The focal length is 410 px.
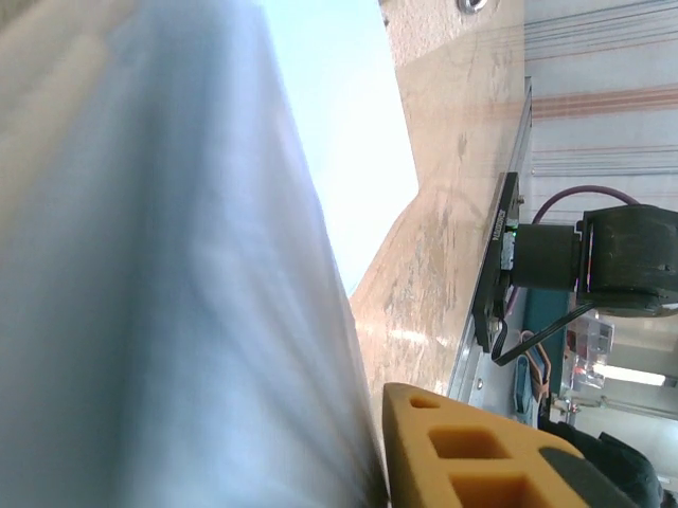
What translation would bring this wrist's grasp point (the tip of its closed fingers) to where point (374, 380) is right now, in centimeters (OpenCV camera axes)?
(1.5, 1.9, 7.5)

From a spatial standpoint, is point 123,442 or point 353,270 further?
point 353,270

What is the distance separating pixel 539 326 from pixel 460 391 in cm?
45.3

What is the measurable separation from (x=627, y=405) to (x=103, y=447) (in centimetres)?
356.1

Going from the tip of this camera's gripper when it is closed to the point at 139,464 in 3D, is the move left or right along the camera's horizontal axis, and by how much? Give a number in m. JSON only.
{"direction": "left", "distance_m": 0.030}

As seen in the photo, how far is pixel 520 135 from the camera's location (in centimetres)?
52.4

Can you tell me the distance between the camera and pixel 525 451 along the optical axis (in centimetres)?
6.1

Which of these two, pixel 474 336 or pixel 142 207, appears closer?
pixel 142 207

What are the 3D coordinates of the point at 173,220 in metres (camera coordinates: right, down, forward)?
(-0.029, -0.005, 0.073)

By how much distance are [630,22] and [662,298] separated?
37.7 cm

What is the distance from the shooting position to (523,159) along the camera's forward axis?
56.7cm

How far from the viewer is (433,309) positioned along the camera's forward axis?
0.23m

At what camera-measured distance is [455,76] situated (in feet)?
0.78

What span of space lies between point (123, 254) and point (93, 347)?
0.01 metres

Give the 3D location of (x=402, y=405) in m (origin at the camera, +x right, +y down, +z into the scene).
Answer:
(0.013, 0.029, 0.078)

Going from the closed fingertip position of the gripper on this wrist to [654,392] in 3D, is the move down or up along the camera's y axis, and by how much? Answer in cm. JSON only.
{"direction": "down", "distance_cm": 92.1}

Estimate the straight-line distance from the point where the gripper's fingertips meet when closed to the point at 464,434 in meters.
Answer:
0.03

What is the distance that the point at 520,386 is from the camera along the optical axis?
635mm

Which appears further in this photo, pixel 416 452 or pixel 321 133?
pixel 321 133

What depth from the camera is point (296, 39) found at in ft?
0.34

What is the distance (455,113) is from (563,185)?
52.4 centimetres

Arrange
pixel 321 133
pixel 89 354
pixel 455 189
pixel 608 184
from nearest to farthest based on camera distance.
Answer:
pixel 89 354 < pixel 321 133 < pixel 455 189 < pixel 608 184

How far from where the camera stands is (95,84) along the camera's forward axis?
63 mm

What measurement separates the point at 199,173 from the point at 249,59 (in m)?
0.03

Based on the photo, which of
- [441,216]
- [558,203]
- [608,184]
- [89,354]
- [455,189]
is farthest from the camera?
[558,203]

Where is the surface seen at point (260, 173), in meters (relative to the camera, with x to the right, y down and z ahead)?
(-0.017, -0.017, 0.092)

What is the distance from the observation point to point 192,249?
75mm
